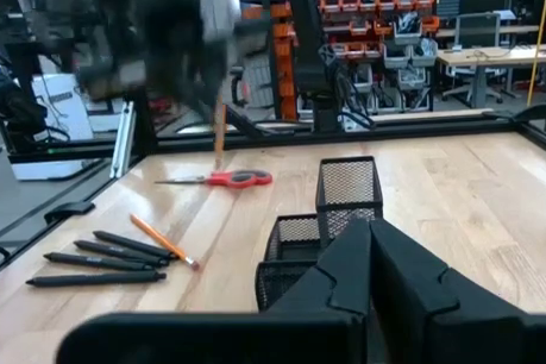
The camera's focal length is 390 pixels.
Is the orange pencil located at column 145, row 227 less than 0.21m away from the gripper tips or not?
No.
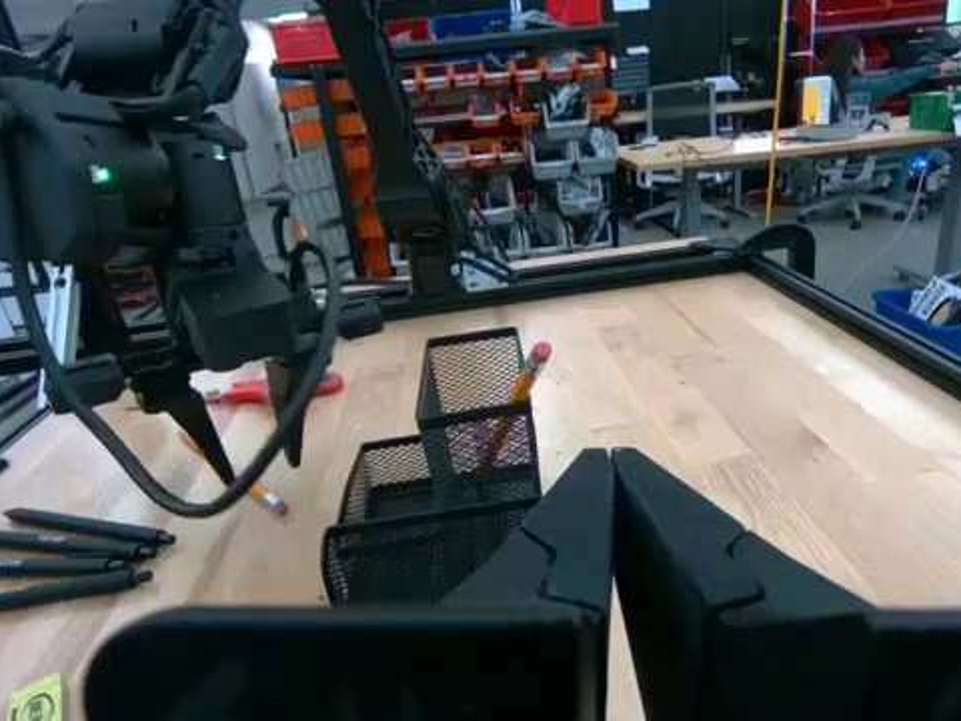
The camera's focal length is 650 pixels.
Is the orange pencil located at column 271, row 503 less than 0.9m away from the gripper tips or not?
Yes.
